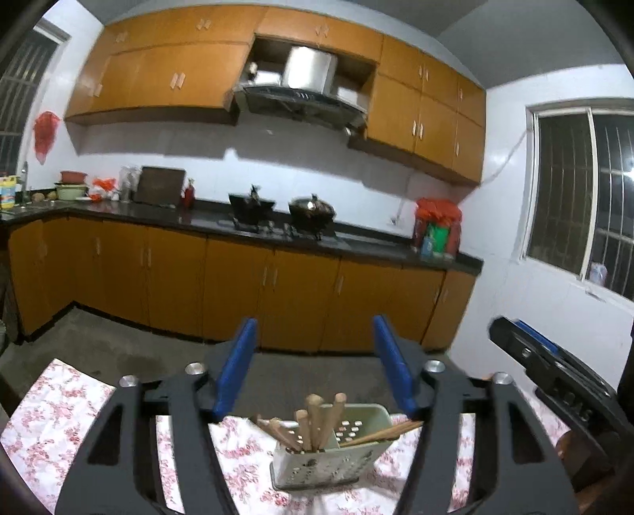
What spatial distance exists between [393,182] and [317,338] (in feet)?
4.603

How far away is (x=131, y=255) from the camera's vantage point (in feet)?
3.826

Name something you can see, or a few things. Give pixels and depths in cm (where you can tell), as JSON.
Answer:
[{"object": "pale perforated utensil holder", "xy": [329, 461], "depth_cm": 20.5}, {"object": "red-and-white floral cloth", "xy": [48, 411]}, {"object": "window", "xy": [582, 214]}]

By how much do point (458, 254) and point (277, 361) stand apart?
67.45 inches

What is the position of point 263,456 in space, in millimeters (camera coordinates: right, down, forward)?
(-81, 307, 276)

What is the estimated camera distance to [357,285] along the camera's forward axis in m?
1.471

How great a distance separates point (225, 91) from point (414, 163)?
1509mm

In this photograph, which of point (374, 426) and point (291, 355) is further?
point (291, 355)

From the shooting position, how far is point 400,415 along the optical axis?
0.413 m

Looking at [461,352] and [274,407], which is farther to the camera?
[461,352]

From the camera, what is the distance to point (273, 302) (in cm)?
140.2

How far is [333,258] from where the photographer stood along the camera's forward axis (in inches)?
55.16

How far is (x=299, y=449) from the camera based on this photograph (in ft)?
0.596

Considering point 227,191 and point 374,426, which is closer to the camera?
point 374,426

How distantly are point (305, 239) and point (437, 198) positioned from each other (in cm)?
143.8

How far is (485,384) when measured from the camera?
7.2cm

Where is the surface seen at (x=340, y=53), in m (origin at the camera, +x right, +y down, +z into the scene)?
(0.170, -1.444, 1.282)

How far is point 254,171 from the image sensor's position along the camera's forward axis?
1733 mm
